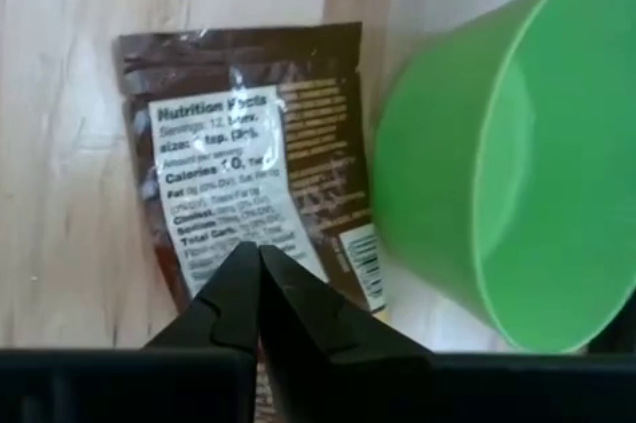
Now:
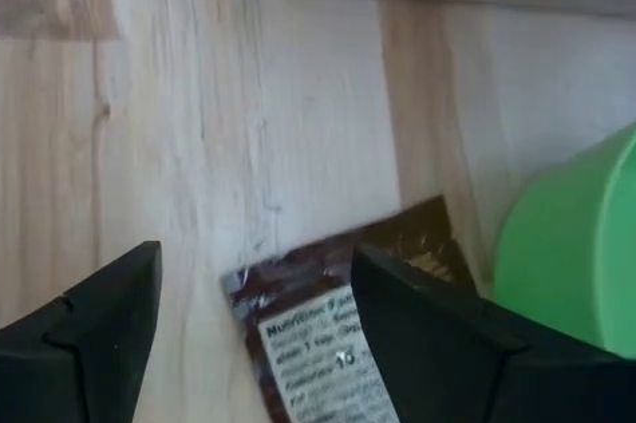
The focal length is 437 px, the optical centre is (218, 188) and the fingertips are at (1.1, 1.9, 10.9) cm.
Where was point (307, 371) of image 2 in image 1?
[191, 166]
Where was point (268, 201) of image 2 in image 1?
out of view
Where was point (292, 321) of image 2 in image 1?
[187, 110]
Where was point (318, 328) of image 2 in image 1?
[212, 125]
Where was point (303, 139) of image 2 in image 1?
out of view
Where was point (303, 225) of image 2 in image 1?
[219, 10]
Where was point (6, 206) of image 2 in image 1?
out of view
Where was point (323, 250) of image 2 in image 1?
[234, 44]
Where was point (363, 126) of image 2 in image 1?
out of view
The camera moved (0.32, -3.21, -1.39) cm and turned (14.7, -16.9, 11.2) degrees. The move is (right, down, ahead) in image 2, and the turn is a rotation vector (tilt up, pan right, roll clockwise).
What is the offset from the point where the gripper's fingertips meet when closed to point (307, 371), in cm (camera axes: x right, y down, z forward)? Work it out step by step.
In image 1: (191, 166)
Lens distortion: small
Without the rotation = (191, 166) rotated by (-14.7, 16.9, -11.2) degrees = (330, 273)
Shift in y = 273 - 371 = -98 px
Pixels from centre = 273 - 188 = 85 px
Depth = (focal length * move down - pixels from centre * move ahead) / shift = (437 * (-3.21) - 85 * (-1.39)) / (-98) = (-1402.77 - (-118.15)) / (-98) = -1284.62 / (-98) = 13.1 cm
Right of the camera = (x - centre x) * depth / focal length = (307 - 218) * 13.1 / 437 = 2.7 cm
Down from the camera = (y - centre y) * depth / focal length = (371 - 188) * 13.1 / 437 = 5.5 cm
Offset = (right, down, depth) - fingertips = (2.7, 5.5, 13.1) - (1.1, 1.9, 10.9) = (1.6, 3.6, 2.2) cm
Between the fingers? no
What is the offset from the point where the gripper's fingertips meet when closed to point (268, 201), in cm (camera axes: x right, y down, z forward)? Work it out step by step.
In image 1: out of view, so can't triangulate
Estimated depth ≈ 13.8 cm
Right of the camera = (x - centre x) * depth / focal length = (268 - 218) * 13.8 / 437 = 1.6 cm
Down from the camera = (y - centre y) * depth / focal length = (201 - 188) * 13.8 / 437 = 0.4 cm
Offset = (right, down, depth) - fingertips = (1.6, 0.4, 13.8) - (1.1, 1.9, 10.9) = (0.5, -1.5, 2.9) cm
Between the fingers? no
